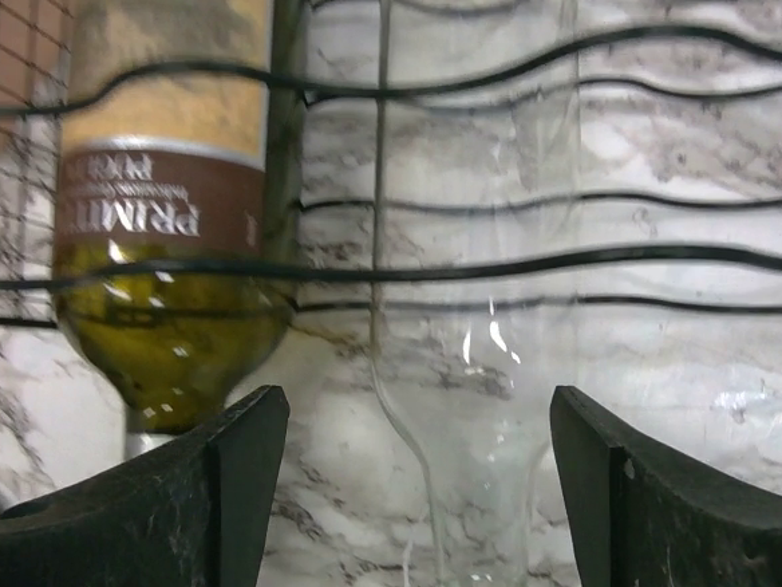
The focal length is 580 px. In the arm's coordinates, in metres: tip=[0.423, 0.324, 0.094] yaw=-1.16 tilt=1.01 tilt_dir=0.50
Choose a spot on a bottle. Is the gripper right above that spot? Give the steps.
Bottle: at (180, 153)
Spot straight below the gripper: (457, 399)
Offset right in the picture ≈ -0.064 m
Offset up in the picture ≈ 0.067 m
Picture right, in the arm's axes = (cos(yaw), sin(yaw)) = (cos(-1.16), sin(-1.16)) = (0.399, -0.917)
Picture up, in the arm's axes = (-sin(yaw), cos(yaw)) = (0.917, 0.399)
Move = offset right × picture right + offset up × picture up = -0.064 × (0.399, -0.917) + 0.067 × (0.917, 0.399) = (0.036, 0.085) m
Goal = tip + move = (0.423, 0.324) + (0.036, 0.085) = (0.459, 0.409) m
Length of the move = √(0.036² + 0.085²) = 0.092 m
Lined up (within 0.02 m)? 0.092 ≥ 0.02, so no
